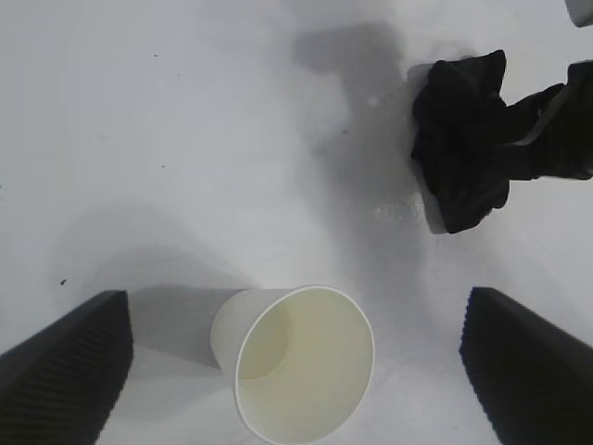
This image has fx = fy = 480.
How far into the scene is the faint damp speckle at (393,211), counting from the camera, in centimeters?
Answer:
The depth of the faint damp speckle at (393,211) is 32.8 cm.
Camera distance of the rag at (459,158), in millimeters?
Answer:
From the lens, the rag at (459,158) is about 324 mm away.
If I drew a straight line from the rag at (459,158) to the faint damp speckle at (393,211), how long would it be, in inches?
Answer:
The real-world distance between the rag at (459,158) and the faint damp speckle at (393,211) is approximately 2.2 in.
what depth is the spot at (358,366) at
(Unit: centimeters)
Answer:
The spot at (358,366) has a depth from the camera of 23.6 cm.
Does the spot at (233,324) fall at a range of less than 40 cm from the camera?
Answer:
yes
